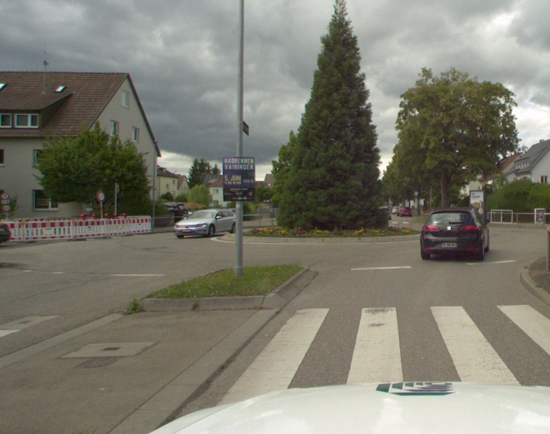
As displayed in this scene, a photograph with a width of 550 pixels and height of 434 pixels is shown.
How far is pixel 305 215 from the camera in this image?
22.5 metres

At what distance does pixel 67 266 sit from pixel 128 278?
170 inches

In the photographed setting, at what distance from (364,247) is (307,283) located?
7.54 metres

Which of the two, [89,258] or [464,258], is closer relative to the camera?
[464,258]

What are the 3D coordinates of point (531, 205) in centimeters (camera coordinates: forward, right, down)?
(3143, 1918, -84)

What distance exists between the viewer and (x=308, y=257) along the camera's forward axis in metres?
14.1

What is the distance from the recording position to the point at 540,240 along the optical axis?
56.3ft

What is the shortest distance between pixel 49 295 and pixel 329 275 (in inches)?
205

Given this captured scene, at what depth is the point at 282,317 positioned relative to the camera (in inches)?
270

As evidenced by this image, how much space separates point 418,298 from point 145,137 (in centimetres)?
4297

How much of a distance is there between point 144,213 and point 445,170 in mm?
27271

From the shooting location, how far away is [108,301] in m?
9.01

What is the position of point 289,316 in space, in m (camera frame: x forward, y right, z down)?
(6.80, 0.27, 1.39)

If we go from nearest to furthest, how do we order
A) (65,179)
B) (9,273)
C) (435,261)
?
(435,261), (9,273), (65,179)

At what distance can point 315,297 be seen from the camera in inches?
311

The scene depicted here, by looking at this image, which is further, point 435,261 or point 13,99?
point 13,99

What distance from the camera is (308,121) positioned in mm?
23613

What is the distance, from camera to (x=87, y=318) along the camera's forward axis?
7.62 meters

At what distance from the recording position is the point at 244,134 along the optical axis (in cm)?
941

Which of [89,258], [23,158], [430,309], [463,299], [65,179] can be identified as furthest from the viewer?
[23,158]

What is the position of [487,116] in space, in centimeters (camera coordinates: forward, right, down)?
(4044, 2001, -946)

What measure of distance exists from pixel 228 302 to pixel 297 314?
1.24 meters

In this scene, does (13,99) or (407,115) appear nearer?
(13,99)
